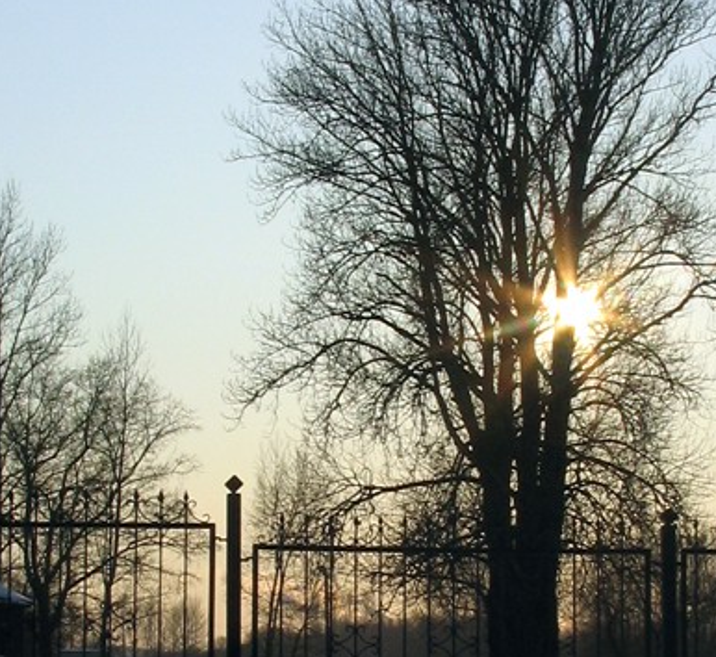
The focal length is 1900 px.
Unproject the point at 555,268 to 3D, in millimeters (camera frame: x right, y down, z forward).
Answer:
(2839, -868, 27313)

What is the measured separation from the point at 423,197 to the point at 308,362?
2935 mm

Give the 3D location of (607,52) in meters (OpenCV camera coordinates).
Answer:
(3.62, -4.00, 27.53)

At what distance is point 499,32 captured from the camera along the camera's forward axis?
90.1 ft

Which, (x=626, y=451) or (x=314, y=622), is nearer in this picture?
(x=626, y=451)

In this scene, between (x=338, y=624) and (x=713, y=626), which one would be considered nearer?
(x=338, y=624)

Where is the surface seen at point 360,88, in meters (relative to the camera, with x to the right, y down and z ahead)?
(0.04, -3.58, 28.19)

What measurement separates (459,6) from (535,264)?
12.8 ft

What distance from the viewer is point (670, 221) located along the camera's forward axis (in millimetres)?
27550

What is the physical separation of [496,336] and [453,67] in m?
4.01

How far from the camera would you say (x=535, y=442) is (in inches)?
1032

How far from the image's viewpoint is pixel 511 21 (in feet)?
90.2

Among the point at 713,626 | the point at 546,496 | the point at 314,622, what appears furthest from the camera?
the point at 713,626

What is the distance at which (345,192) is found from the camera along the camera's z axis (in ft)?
92.0

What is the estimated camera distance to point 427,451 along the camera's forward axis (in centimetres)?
2725

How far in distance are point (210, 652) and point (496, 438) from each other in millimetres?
11439

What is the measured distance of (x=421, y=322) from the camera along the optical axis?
27526mm

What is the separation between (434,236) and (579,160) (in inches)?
93.0

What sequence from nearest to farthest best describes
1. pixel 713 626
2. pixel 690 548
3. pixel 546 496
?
pixel 690 548 < pixel 546 496 < pixel 713 626

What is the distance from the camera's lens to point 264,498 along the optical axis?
5469 centimetres

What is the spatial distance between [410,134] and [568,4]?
9.80 ft

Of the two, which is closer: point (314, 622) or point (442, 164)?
point (442, 164)

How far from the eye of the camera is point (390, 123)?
27.8 metres
